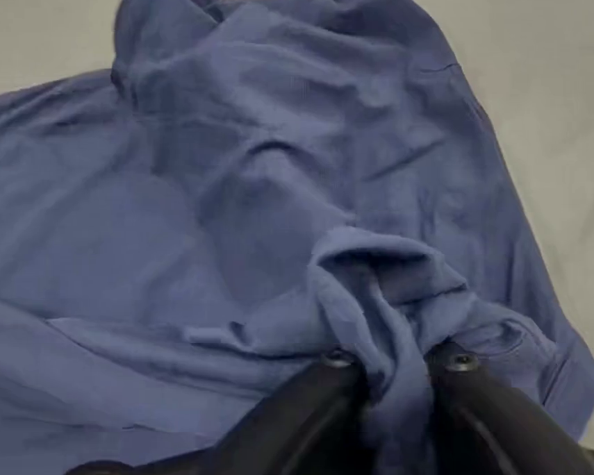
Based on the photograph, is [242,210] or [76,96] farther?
[76,96]

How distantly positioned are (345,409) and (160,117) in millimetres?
207

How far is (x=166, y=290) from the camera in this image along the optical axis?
0.737 ft

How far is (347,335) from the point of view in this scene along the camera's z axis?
0.481 ft

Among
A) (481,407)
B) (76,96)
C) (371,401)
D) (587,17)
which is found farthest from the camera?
(76,96)

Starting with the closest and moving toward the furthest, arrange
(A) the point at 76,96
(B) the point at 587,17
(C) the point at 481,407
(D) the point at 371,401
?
(C) the point at 481,407 → (D) the point at 371,401 → (B) the point at 587,17 → (A) the point at 76,96

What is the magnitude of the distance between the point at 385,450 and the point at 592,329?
0.09 meters

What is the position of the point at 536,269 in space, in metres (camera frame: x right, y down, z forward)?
(0.089, 0.015, 0.130)

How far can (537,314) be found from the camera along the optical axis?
0.13m

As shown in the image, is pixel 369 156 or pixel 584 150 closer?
pixel 584 150

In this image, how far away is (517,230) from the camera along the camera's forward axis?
5.41 inches

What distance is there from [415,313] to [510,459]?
0.07m

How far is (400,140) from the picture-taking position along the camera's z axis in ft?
0.67

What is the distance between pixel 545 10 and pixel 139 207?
30.0 centimetres

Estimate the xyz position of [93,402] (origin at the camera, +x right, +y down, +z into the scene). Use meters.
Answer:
(-0.120, 0.096, 0.203)

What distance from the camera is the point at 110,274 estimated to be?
19.2 cm

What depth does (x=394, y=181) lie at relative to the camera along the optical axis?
201 millimetres

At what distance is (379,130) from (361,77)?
0.04 meters

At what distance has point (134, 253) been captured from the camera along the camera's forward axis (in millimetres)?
223

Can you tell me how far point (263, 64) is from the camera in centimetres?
21.2

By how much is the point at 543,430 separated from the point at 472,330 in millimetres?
60

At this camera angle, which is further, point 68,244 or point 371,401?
point 68,244

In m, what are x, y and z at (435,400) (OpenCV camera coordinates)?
(0.044, 0.058, 0.126)
